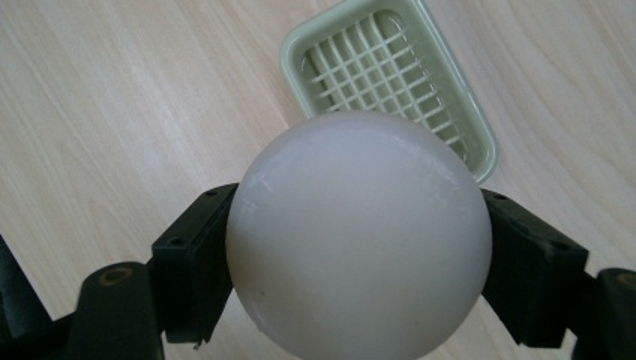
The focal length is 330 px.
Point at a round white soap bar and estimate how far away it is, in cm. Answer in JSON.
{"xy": [359, 222], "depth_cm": 7.3}
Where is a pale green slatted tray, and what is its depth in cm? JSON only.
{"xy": [368, 60], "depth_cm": 19.4}
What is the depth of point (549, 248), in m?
0.065
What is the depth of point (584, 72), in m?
0.196
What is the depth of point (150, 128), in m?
0.215
